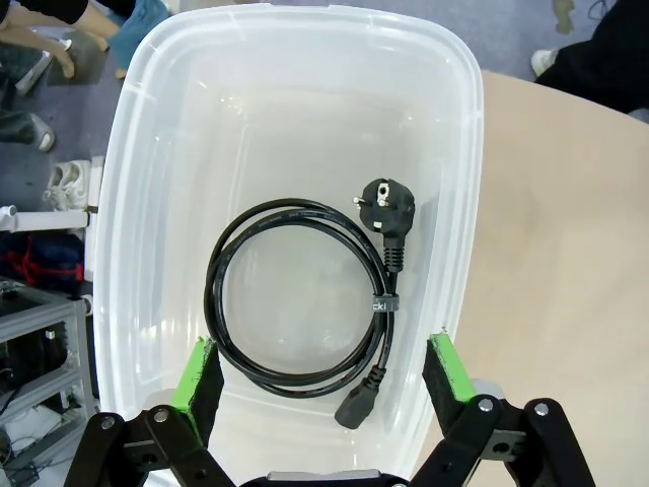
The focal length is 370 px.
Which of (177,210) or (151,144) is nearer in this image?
(151,144)

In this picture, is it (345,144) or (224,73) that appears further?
(345,144)

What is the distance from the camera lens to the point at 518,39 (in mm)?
1048

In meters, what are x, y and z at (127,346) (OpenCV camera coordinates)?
(-0.136, 0.067, 0.223)

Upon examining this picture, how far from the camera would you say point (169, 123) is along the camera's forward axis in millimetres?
235

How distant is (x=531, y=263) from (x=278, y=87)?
25.7 cm

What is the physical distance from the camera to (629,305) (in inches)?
10.61

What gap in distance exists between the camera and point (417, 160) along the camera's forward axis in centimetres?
27.9

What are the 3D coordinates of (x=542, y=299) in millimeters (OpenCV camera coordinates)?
(192, 44, 282)

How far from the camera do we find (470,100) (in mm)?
175

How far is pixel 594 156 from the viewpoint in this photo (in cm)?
26.5

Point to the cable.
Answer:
(385, 210)

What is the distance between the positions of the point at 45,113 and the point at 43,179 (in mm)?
332

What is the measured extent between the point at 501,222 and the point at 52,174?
5.328 ft

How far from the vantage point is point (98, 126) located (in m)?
1.279

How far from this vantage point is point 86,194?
1.250 meters

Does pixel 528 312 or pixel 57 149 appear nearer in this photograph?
pixel 528 312

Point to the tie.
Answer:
(380, 300)

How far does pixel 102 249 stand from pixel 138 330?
70 mm

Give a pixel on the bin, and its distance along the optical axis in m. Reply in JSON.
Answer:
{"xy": [463, 152], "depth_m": 0.180}
